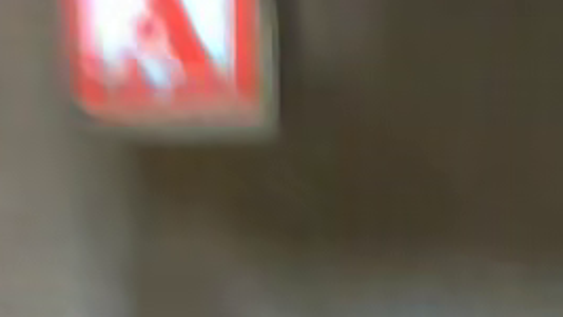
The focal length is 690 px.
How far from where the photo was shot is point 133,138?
0.486 ft

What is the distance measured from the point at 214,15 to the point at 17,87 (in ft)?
0.188

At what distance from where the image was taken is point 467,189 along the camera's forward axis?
140mm

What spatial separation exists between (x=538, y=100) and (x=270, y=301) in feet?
0.228

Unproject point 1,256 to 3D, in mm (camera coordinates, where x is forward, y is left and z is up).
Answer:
(150, 59, -21)

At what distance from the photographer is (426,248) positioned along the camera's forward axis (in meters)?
0.140

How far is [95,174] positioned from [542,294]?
97mm

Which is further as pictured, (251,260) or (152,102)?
(251,260)

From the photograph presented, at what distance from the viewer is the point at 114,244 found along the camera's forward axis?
0.147 meters

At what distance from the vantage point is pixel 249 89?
0.114 metres

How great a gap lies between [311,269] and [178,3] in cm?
5.9

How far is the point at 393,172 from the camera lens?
142 mm

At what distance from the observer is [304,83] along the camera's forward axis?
0.145 metres

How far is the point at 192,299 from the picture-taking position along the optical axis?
0.145m

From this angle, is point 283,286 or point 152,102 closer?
point 152,102

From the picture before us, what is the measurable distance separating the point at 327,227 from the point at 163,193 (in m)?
0.035

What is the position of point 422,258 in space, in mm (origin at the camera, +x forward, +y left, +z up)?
(140, -30, -21)

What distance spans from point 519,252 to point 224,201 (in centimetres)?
6.3

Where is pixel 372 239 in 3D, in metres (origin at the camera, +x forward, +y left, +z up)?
(0.141, -0.019, -0.017)

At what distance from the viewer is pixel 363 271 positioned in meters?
0.141
